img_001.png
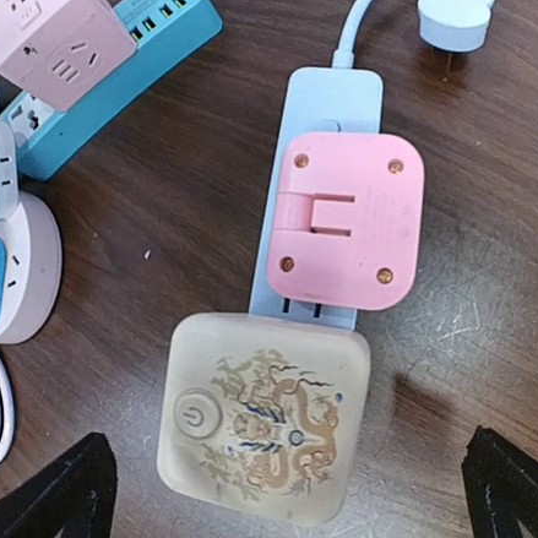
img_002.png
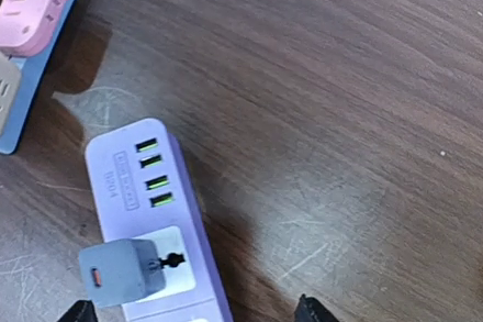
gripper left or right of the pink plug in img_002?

right

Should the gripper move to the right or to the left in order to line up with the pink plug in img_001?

right

